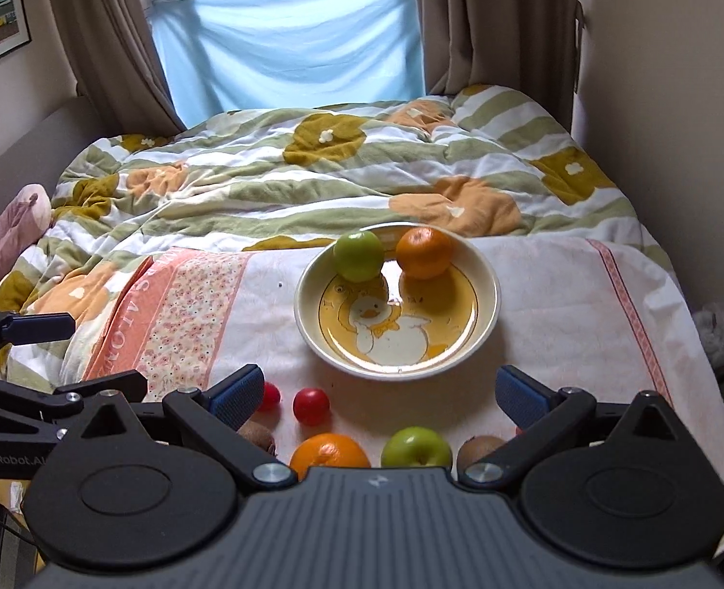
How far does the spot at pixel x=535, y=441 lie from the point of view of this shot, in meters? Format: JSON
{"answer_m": 0.066}
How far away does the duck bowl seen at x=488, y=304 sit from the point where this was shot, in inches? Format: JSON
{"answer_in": 13.0}
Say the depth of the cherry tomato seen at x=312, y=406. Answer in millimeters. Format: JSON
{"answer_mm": 289}
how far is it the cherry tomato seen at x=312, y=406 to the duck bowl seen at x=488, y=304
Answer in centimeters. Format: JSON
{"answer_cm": 18.7}
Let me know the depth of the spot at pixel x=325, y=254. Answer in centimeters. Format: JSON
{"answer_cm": 39.2}
